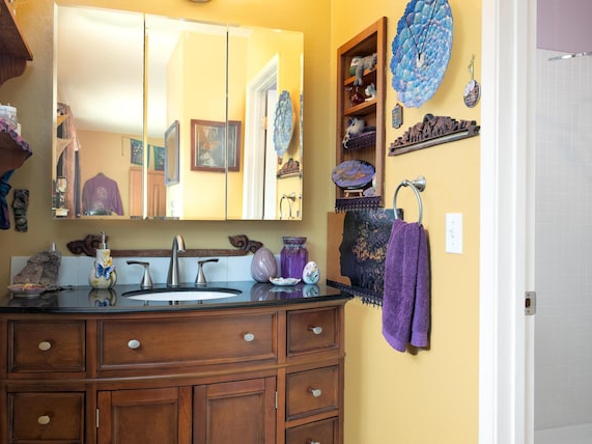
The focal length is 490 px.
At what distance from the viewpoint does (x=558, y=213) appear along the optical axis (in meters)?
2.63

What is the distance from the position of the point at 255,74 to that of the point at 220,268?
2.99 feet

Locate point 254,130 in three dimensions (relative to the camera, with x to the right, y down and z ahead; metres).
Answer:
(-0.19, -0.42, 2.26)

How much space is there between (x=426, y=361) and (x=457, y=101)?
2.80ft

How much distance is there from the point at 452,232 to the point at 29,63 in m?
1.81

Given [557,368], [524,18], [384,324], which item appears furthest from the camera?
[557,368]

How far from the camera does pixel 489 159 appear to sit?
4.51 feet

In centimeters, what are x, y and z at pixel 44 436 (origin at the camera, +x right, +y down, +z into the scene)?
(-83, 71, 160)

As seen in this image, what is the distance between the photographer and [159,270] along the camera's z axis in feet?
7.20

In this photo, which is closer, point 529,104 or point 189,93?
point 529,104

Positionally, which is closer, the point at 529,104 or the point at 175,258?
the point at 529,104

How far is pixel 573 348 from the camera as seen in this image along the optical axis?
8.71 feet

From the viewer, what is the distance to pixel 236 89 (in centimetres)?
222

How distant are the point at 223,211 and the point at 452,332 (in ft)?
3.70

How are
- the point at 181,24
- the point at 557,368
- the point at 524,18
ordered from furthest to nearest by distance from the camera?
1. the point at 557,368
2. the point at 181,24
3. the point at 524,18

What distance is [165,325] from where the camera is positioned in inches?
66.3

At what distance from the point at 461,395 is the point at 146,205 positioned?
1.42 m

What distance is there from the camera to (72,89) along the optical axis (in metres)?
1.99

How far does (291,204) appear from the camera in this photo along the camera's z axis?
7.57 feet

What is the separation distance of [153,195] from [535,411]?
2237mm

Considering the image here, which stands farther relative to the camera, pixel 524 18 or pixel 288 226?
pixel 288 226

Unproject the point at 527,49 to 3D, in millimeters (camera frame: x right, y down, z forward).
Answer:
(649, -485, 1391)

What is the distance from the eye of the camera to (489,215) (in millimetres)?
1368
